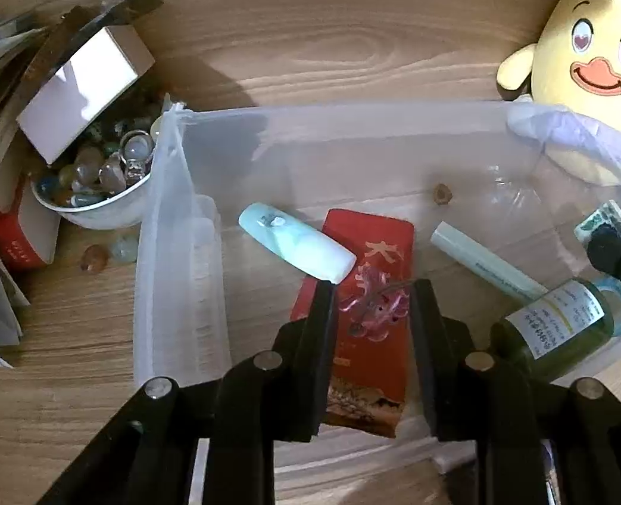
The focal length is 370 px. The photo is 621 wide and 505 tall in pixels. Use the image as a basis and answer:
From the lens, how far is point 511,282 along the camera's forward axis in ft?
0.608

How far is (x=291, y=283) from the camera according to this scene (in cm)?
20.0

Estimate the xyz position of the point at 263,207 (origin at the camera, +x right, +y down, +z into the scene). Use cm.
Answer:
(-2.8, -2.5, 21.2)

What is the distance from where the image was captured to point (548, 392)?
0.208 feet

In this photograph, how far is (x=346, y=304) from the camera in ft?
0.579

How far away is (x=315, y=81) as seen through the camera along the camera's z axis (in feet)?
0.853

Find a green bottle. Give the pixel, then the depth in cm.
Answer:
[555, 339], 12.9 cm

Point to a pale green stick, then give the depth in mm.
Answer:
[483, 262], 194 mm

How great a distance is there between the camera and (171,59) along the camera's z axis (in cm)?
21.4

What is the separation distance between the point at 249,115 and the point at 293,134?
0.087ft

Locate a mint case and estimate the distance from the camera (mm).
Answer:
[296,241], 192 mm

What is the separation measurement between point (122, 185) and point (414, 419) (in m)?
0.183

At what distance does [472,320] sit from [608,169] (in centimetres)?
13.3

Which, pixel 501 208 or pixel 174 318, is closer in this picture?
pixel 174 318

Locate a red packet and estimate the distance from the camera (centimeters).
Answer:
(370, 381), 14.2 centimeters

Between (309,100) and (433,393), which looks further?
(309,100)

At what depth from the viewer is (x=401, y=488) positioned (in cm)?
14.1

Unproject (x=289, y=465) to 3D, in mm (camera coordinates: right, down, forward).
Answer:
(-14, 98, 149)

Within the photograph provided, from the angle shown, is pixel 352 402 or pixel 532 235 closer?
pixel 352 402

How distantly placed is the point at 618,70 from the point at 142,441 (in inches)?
12.37

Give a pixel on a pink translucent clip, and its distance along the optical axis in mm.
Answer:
(376,312), 172 mm

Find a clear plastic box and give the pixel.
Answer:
(346, 110)

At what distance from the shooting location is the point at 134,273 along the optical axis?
20.4cm
